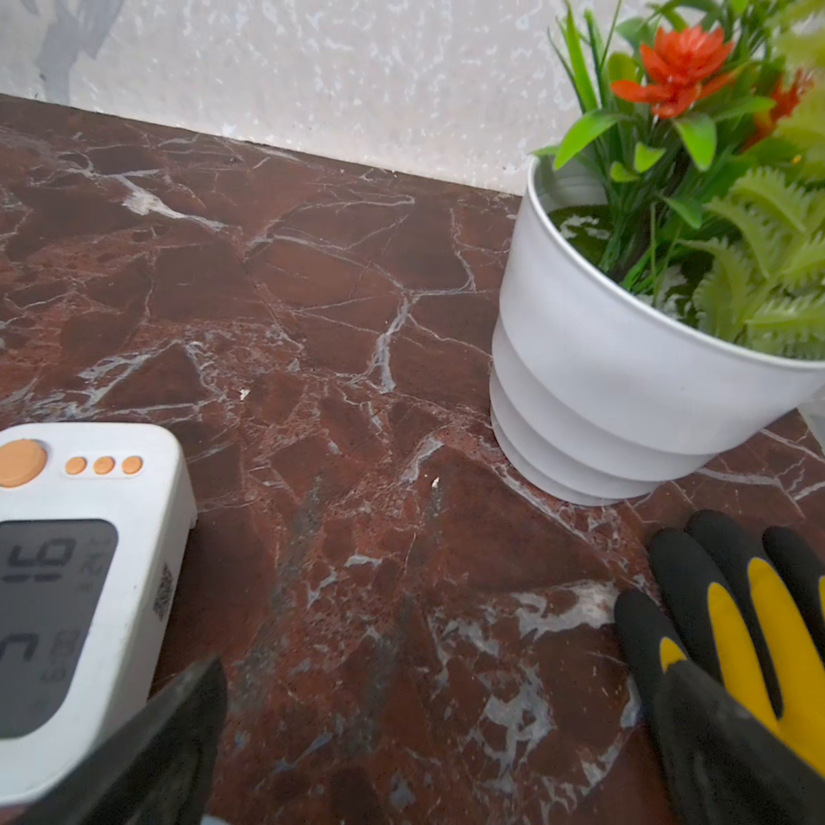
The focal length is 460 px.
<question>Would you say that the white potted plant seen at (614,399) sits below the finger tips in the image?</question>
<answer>no</answer>
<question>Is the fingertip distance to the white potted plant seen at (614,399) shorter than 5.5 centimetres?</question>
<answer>no</answer>
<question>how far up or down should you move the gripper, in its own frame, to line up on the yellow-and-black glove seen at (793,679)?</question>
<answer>6.9 centimetres down</answer>
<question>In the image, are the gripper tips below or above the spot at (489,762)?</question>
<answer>above</answer>
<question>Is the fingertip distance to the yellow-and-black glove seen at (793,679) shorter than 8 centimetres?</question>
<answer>no</answer>
